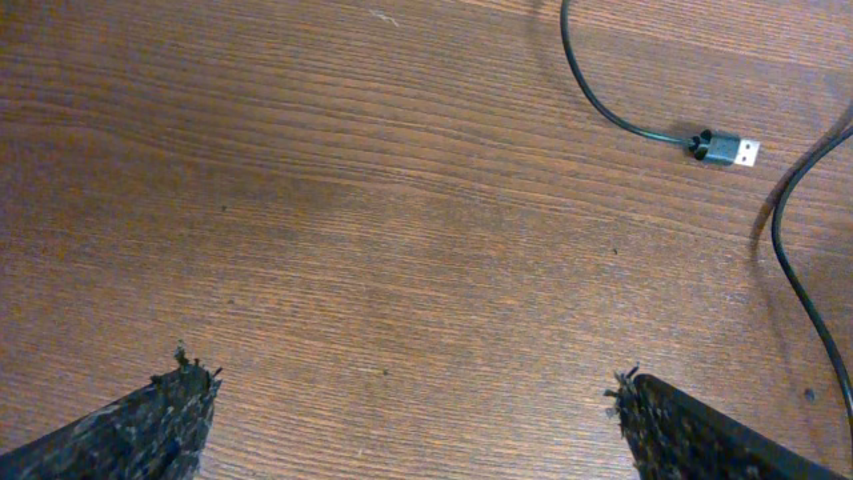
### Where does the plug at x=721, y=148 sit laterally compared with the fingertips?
right: 14.4 cm

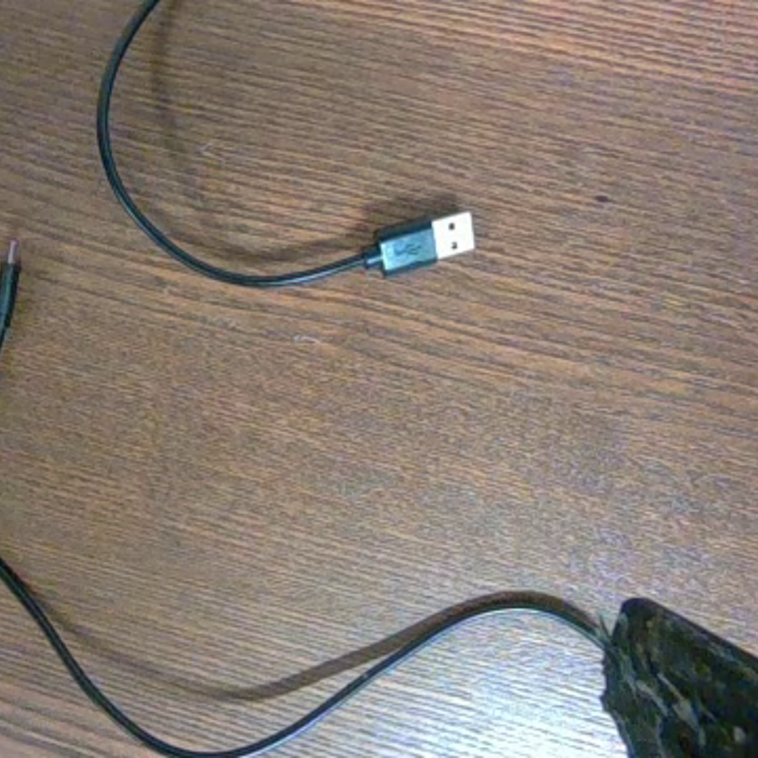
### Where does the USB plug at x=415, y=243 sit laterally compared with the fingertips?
right: 3.8 cm

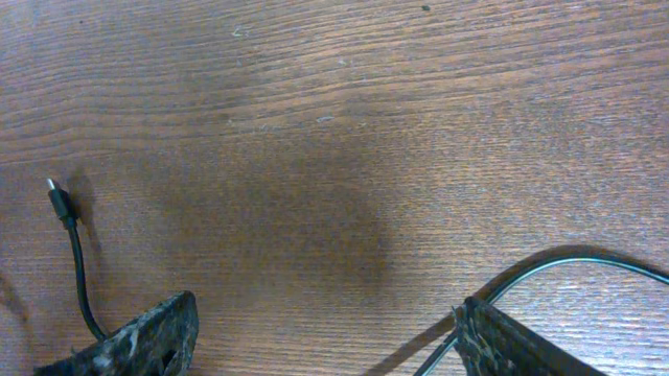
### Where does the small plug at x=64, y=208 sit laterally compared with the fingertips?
left: 13.7 cm

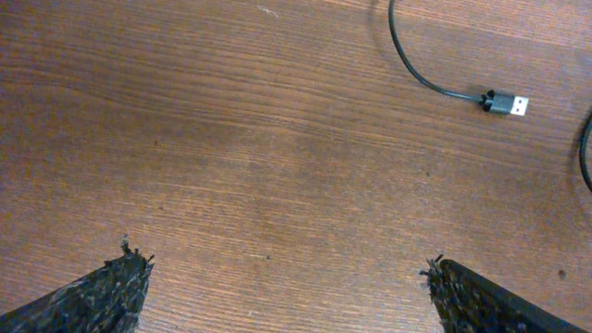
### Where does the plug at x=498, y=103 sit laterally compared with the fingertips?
right: 14.2 cm

